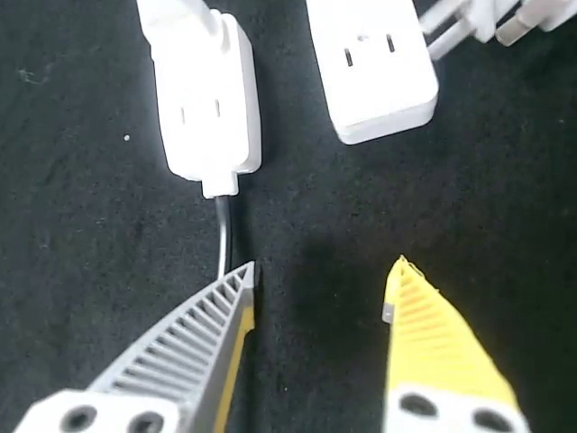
the surface at (125, 31) camera depth	0.159 m
depth reading for the surface at (364, 68)	0.116 m
the surface at (44, 217) vs the surface at (358, 175) depth delta	0.025 m
the surface at (362, 275) camera distance	0.132 m
viewer distance to the surface at (334, 146)	0.137 m
